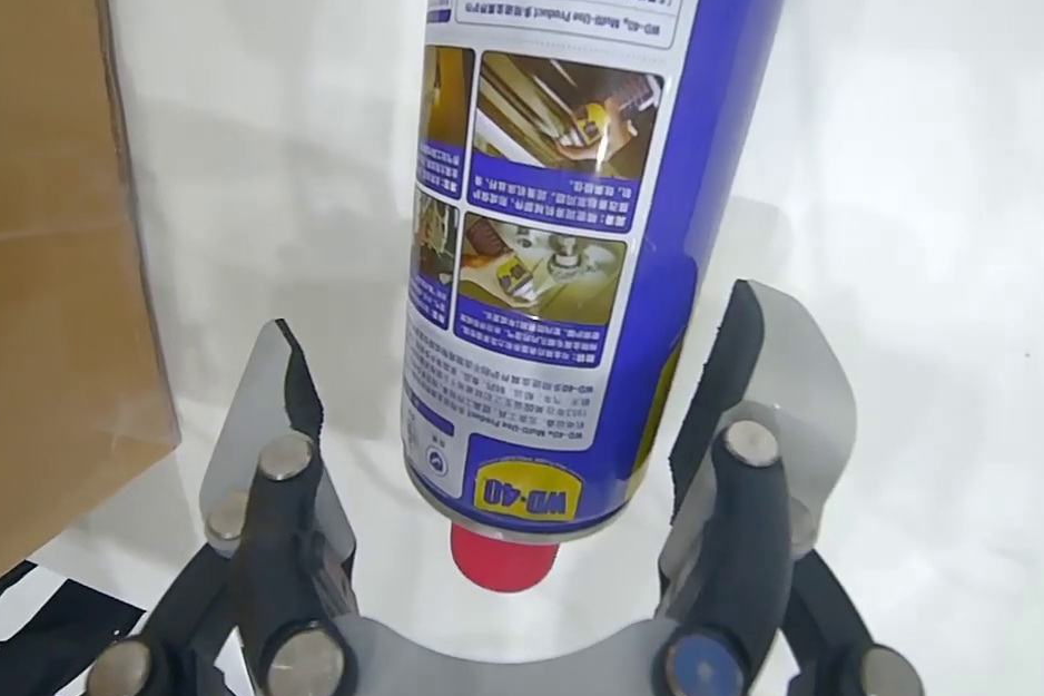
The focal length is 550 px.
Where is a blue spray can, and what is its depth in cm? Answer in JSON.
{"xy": [562, 62], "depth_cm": 8.4}
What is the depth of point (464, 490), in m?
0.12
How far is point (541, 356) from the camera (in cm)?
10.2
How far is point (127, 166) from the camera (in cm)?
19.5
